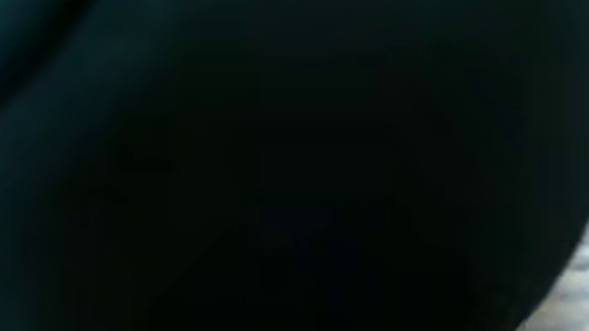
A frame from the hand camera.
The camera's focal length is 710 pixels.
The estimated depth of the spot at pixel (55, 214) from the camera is 106 mm.
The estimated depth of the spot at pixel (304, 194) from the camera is 96 mm.
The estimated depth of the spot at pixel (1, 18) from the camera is 104 mm.
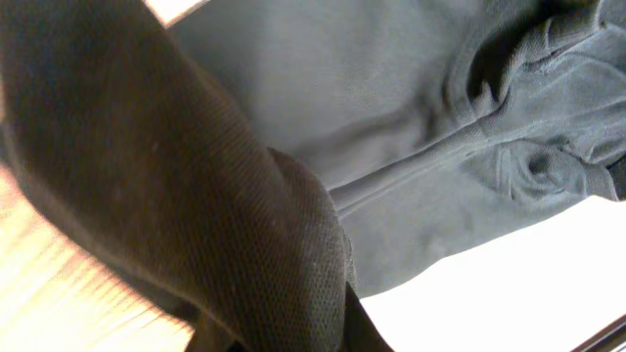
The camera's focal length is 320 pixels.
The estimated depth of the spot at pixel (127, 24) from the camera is 130 mm.
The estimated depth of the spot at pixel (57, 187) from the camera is 134 mm.
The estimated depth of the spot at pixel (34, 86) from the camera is 128 mm.
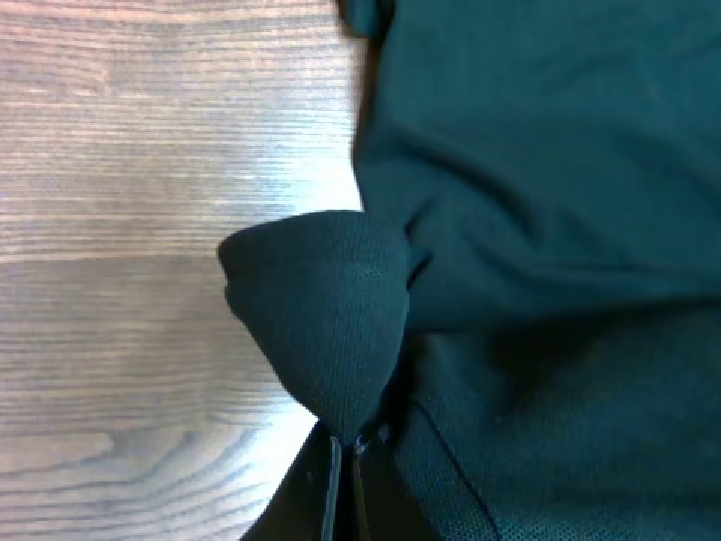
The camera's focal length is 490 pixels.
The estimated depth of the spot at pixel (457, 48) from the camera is 271 mm.
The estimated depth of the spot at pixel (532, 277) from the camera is 277 mm.
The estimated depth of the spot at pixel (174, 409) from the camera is 248 mm.
